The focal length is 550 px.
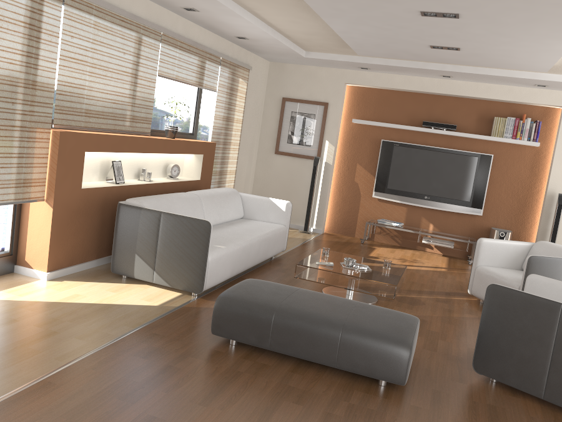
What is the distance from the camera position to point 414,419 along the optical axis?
9.96ft

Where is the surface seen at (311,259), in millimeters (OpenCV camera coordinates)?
(286, 454, 5250)

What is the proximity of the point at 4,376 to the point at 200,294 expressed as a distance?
1968 millimetres

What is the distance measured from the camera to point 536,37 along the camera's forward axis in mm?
4607

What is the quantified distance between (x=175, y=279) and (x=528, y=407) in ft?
8.88

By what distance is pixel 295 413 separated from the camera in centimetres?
291

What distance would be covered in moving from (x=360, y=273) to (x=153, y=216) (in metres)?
1.87

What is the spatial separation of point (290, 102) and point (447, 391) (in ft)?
19.3

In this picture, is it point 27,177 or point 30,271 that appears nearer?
point 27,177

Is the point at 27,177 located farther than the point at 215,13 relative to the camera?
No

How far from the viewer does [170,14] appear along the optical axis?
5677 mm

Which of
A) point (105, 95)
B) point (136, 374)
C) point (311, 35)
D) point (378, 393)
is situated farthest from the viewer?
point (311, 35)

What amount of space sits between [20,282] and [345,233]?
5.36 metres

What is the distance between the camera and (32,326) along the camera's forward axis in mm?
3512

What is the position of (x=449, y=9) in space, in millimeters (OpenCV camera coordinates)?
(1259, -1505, 4127)

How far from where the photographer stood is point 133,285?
4653 millimetres

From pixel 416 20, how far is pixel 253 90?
388cm

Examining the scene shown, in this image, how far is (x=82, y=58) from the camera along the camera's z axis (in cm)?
451

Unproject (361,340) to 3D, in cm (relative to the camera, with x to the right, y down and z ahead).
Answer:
(48, 77, 333)

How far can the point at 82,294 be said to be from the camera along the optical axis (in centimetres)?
425

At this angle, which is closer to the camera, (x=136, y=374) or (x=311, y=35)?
(x=136, y=374)

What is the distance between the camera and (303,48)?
738cm

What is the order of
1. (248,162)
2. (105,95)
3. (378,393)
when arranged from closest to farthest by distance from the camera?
(378,393), (105,95), (248,162)
